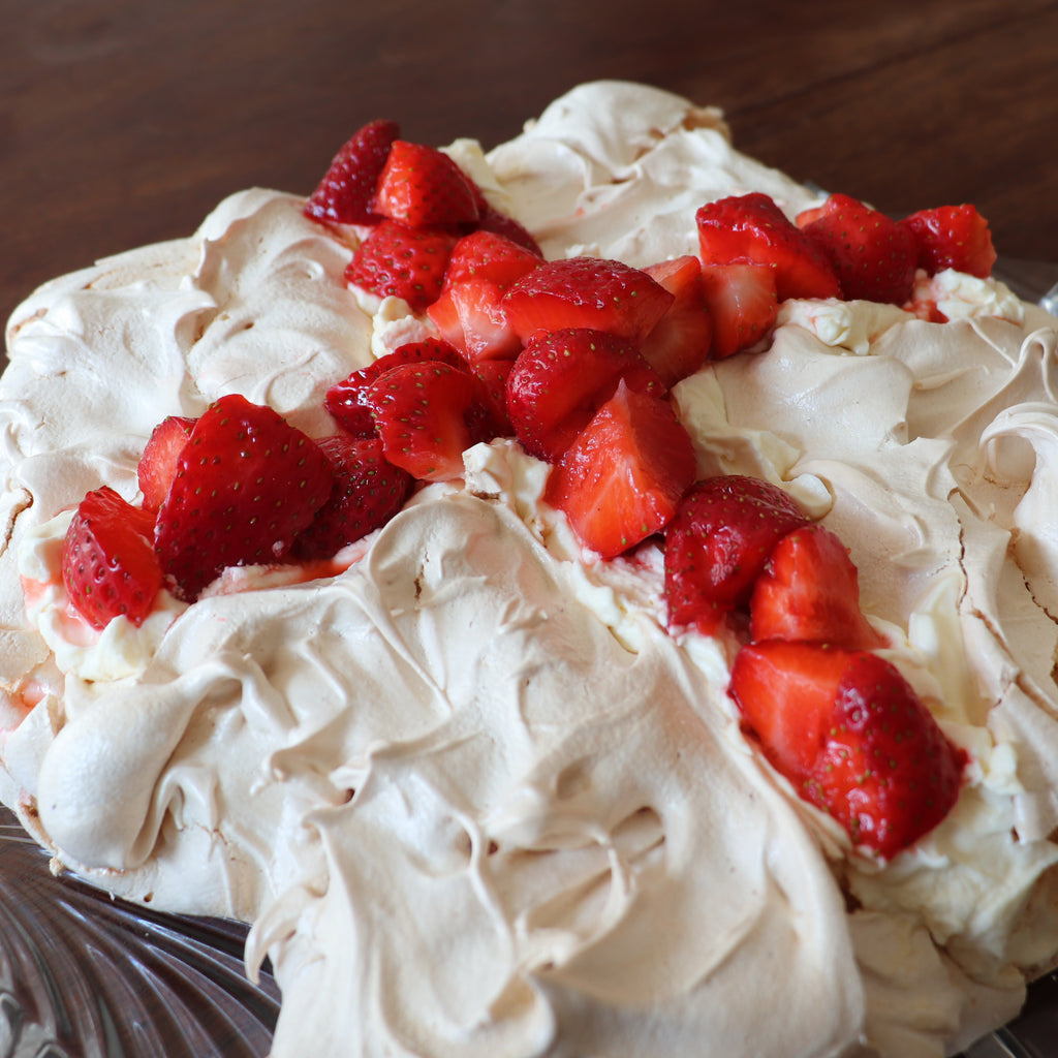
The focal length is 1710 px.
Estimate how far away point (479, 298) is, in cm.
27.1
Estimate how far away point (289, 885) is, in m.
0.235
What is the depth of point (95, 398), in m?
0.283
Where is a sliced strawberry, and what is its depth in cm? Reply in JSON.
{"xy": [848, 740], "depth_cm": 22.1}
